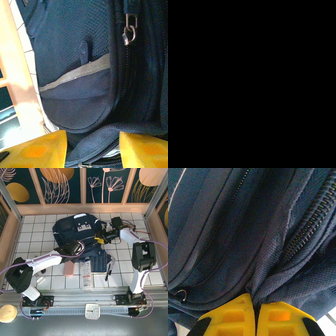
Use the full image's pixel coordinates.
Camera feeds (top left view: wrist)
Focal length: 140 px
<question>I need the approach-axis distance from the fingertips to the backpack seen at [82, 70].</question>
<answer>Approx. 80 millimeters</answer>
